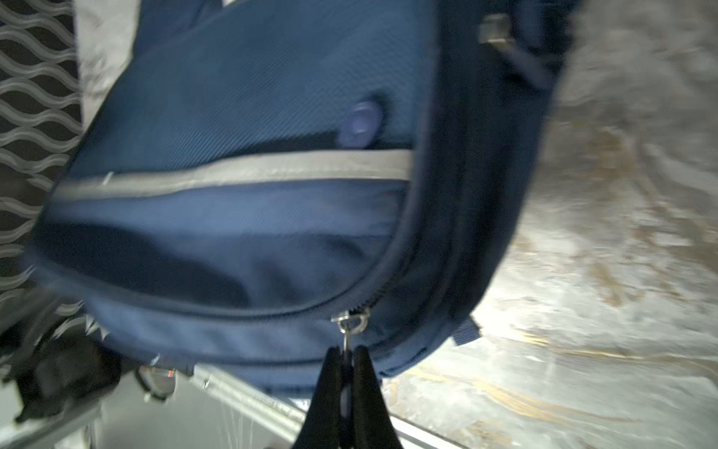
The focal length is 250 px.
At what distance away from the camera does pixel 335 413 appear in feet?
0.212

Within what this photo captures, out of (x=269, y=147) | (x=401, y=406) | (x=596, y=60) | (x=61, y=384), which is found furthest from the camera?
(x=61, y=384)

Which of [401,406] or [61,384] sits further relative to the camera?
[61,384]

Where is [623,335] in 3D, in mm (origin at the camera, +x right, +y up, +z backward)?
(191, -74, -175)

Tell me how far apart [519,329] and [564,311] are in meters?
0.033

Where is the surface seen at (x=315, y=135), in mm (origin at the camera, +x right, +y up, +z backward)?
(-12, 28, -89)

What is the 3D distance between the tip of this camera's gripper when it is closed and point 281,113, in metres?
0.093

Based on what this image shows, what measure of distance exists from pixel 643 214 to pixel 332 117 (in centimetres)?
21.7

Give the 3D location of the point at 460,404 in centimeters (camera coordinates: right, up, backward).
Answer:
(10.0, -15.3, -22.4)

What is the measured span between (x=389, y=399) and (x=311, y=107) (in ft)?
0.884

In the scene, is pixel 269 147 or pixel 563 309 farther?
pixel 563 309

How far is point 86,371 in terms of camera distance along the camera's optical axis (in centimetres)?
33.2

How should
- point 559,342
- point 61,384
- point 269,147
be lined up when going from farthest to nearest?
point 61,384, point 559,342, point 269,147

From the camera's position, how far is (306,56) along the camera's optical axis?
0.097m

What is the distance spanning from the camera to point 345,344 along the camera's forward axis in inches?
3.31

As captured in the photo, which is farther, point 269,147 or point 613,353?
point 613,353

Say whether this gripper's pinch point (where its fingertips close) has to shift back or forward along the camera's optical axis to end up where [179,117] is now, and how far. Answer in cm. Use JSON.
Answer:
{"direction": "forward", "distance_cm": 3.3}

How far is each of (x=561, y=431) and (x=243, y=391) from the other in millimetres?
356

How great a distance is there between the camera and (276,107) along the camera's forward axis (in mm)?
99

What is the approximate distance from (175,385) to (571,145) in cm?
59.9

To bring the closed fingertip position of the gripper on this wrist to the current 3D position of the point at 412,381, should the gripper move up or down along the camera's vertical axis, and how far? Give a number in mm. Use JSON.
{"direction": "down", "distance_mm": 94}

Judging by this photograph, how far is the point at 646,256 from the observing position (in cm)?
16.7

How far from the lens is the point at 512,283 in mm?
201

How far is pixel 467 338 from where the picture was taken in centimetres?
21.6

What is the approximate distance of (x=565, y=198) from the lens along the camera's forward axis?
18.2cm

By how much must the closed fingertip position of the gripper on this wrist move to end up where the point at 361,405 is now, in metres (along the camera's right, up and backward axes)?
(0.003, 0.005, 0.028)

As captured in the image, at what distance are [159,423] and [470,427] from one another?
0.543 meters
